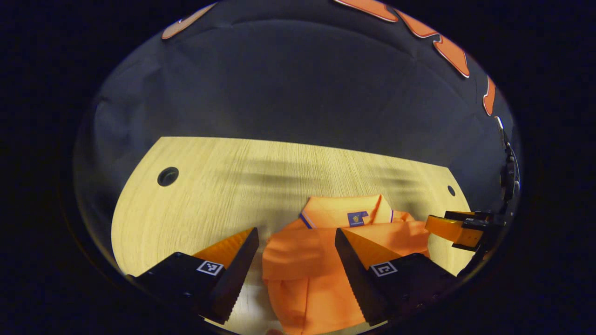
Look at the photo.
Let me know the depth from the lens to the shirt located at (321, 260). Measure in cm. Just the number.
17.3
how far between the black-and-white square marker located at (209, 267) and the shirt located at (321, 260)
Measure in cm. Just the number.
16.2
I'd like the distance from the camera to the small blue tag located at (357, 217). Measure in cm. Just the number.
23.0
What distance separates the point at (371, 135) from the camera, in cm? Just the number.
31.0
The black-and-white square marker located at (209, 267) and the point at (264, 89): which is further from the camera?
point at (264, 89)
